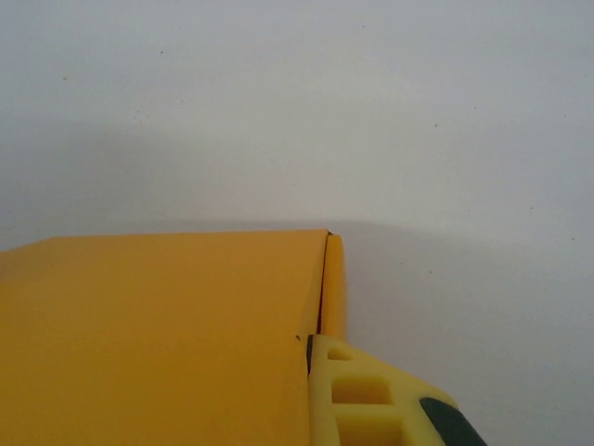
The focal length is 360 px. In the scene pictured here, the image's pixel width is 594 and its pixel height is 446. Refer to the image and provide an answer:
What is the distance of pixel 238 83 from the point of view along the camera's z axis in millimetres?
272

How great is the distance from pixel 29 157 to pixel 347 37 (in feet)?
0.84

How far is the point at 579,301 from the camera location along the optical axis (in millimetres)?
164

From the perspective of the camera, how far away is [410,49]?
263 mm

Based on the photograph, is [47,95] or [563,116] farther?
[47,95]

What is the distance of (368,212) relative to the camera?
20.3cm

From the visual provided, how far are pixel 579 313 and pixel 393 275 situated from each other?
0.08 meters

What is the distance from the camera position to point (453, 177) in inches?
8.09

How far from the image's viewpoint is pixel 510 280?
0.569ft

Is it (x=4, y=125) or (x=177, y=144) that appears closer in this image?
(x=177, y=144)

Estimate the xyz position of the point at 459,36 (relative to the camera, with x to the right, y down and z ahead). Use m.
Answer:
(0.117, -0.136, 0.262)

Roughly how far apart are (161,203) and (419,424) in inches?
7.95

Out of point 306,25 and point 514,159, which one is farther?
point 306,25

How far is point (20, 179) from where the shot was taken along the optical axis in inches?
10.06

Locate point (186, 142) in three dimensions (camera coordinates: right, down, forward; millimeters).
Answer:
(-78, -55, 250)

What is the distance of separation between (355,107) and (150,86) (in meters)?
0.16

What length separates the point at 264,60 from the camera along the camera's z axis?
0.921 ft
